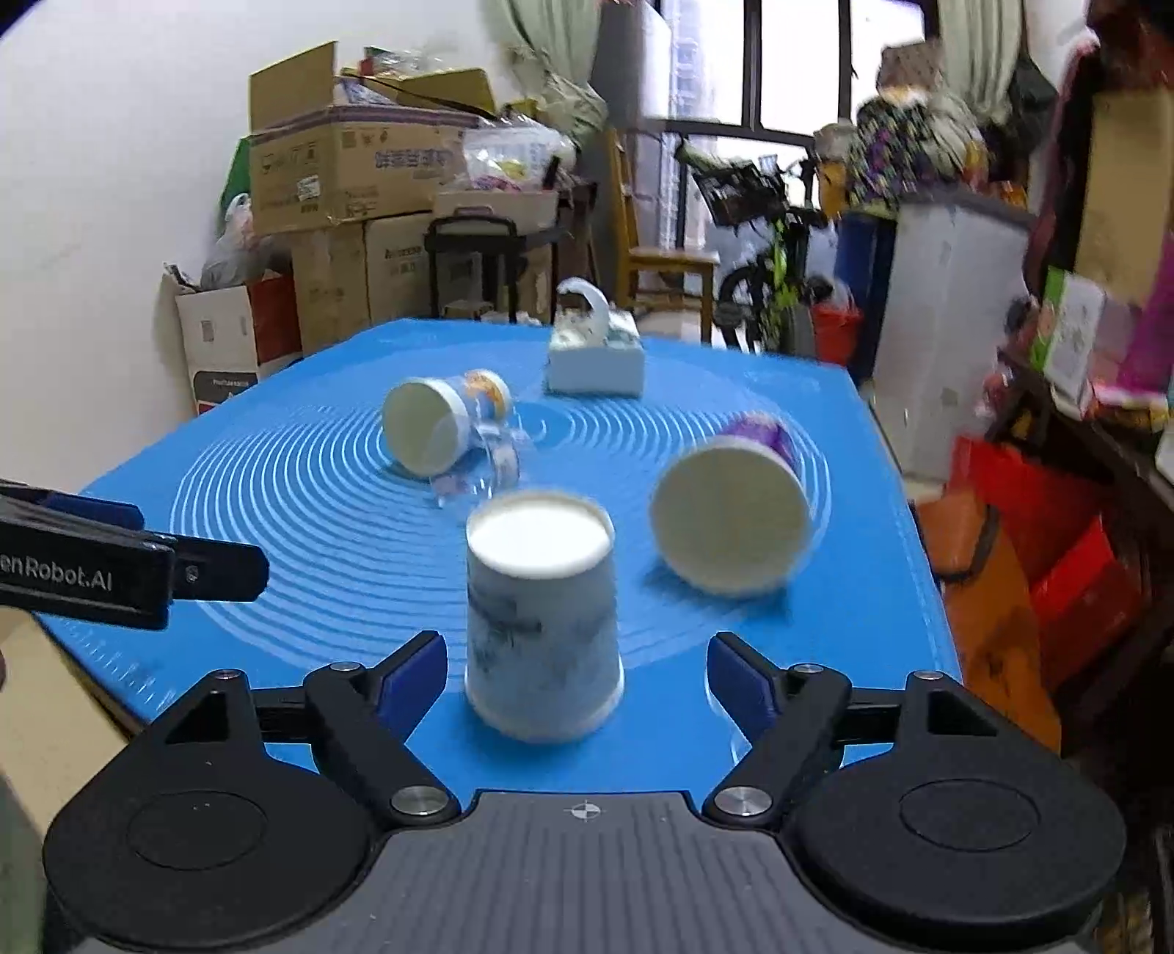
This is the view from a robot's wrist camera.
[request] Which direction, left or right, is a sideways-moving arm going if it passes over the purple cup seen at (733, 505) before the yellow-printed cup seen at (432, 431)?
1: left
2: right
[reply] 1
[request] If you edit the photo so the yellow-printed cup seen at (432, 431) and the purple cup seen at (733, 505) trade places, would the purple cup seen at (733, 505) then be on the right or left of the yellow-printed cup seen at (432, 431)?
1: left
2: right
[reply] 1
